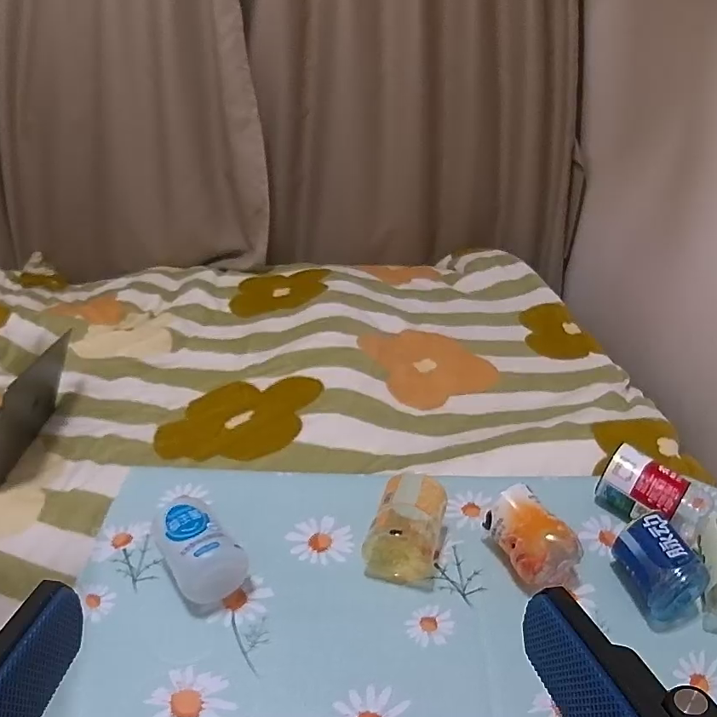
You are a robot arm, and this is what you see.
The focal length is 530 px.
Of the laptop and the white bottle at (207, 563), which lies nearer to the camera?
The white bottle.

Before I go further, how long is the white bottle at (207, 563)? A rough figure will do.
About 4 inches.

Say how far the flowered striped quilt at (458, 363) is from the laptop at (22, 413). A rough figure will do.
About 34 inches.

